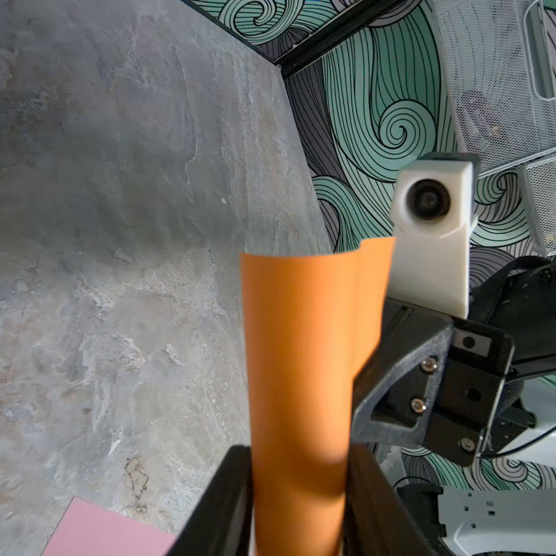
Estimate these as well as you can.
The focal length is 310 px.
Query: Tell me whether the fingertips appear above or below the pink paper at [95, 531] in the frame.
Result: Above
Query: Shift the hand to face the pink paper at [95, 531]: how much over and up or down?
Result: Left by 0.137 metres; down by 0.147 metres
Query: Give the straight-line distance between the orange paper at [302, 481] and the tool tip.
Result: 0.022 metres
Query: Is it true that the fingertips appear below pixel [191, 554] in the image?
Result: No
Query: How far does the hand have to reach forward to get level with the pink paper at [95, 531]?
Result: 0.055 metres
